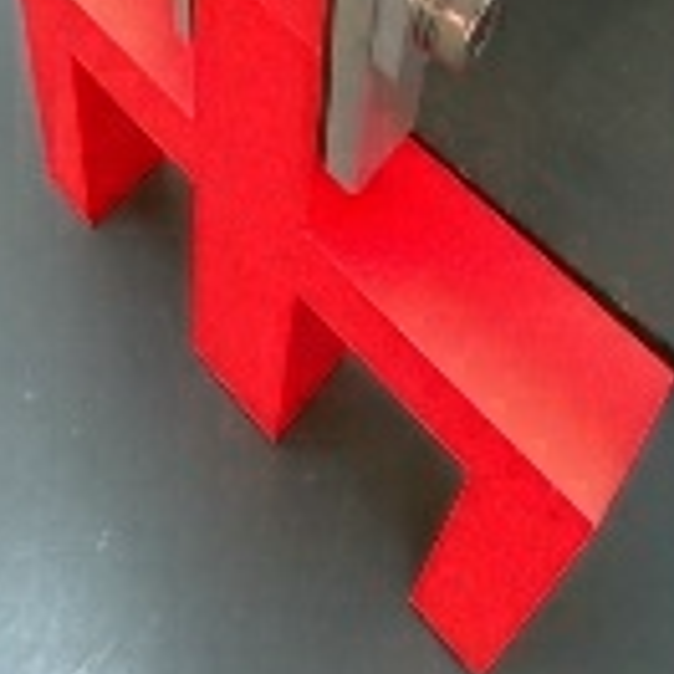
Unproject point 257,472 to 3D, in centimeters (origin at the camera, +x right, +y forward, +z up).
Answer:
(-2.1, 20.6, -2.6)

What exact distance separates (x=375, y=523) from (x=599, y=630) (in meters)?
0.06

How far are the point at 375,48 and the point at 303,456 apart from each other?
0.357 feet

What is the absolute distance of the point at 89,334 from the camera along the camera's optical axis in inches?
8.36

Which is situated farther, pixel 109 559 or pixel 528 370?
pixel 109 559

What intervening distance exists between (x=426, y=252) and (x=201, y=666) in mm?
89

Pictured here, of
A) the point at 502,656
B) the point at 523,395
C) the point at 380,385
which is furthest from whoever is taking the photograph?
the point at 380,385

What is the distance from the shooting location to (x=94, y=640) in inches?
7.21

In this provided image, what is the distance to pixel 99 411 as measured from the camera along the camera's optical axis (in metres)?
0.20

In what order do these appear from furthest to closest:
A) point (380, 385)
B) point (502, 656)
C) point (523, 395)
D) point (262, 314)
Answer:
point (380, 385) > point (502, 656) > point (262, 314) > point (523, 395)

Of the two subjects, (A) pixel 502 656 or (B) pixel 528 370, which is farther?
(A) pixel 502 656

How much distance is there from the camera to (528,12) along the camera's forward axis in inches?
9.17

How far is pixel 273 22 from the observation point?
129 millimetres

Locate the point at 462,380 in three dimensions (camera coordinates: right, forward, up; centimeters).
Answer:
(2.1, 14.4, -0.5)

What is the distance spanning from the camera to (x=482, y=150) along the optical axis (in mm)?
243

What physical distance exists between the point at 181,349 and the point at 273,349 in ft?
0.14

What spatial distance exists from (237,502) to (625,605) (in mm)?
97

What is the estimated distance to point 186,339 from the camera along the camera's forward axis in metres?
0.22

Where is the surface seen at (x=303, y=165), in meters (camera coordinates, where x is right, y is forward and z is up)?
(-0.006, 0.143, 0.023)

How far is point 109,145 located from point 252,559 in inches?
3.63

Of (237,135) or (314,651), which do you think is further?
(314,651)

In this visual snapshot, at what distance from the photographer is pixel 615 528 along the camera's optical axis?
8.54 inches

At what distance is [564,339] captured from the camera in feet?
0.49
